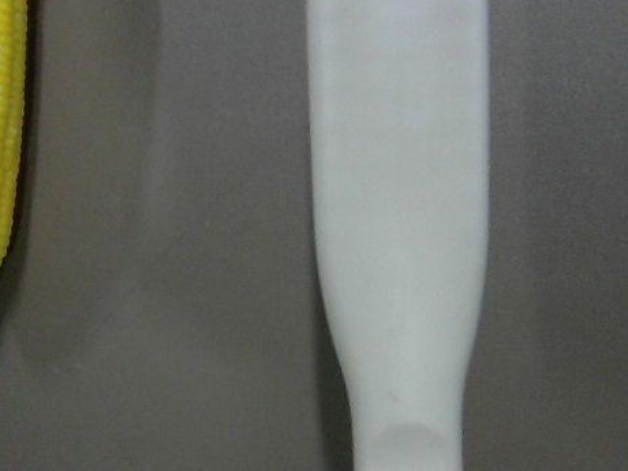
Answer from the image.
How far does the point at (63, 250) lie from the point of view of this shot (inches)? A rough figure will do. Just the number.
Answer:
10
What distance is the point at (4, 55) from the camera at (inches)? A rough figure will do. Just the number.
Answer:
9
Estimate how far from the lens the point at (512, 397) is. Report lengths in inches. A rough figure will do. Just the number.
Answer:
9
